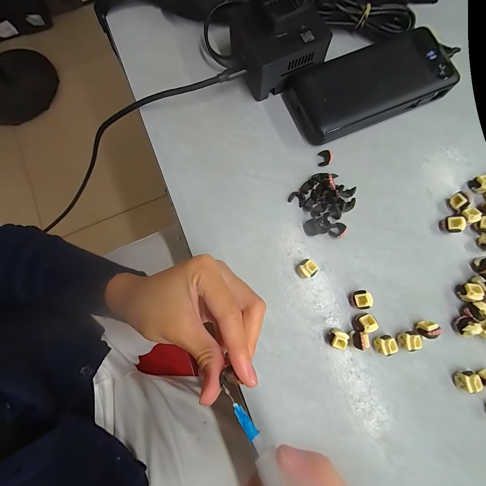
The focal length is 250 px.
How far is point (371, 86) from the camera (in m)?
0.245
